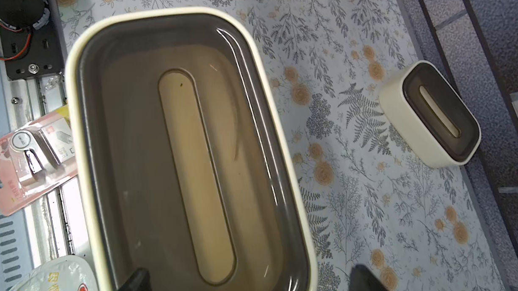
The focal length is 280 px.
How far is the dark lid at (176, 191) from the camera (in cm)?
16.6
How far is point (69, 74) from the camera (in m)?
0.165
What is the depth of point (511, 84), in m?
0.549
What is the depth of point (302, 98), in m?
0.555
